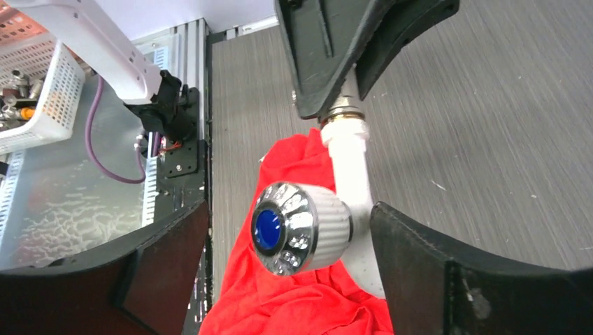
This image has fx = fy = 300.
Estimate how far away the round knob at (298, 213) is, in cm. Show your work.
Physical size: about 3.8 cm
Endpoints: (291, 183), (311, 269)
Size in pixels = sqrt((311 - 291)^2 + (269 - 183)^2) = 88 px
Depth = focal length * physical size / size in pixels = 300 * 3.8 / 88 = 13.0 cm
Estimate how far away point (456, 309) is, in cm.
7.3
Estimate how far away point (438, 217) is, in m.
0.440
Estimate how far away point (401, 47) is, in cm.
19.6
